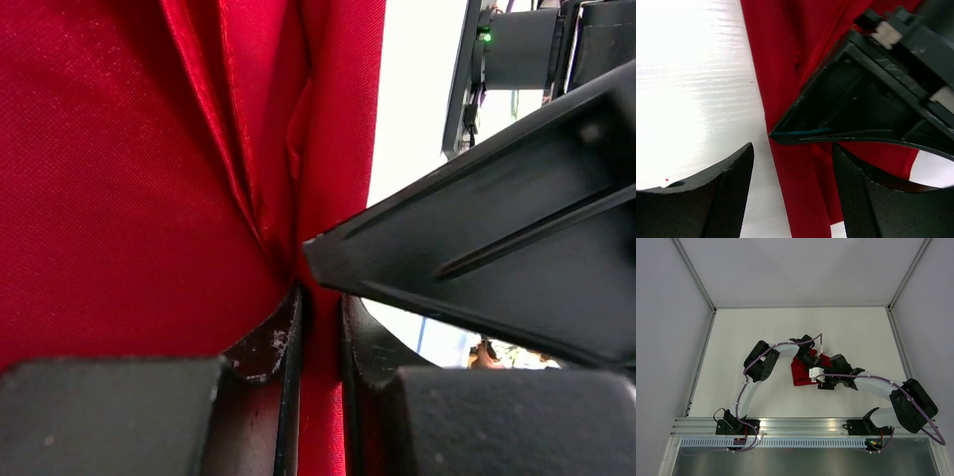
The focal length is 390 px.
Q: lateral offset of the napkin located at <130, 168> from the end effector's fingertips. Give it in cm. left by 4.4
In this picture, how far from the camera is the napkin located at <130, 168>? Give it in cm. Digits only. 9.2
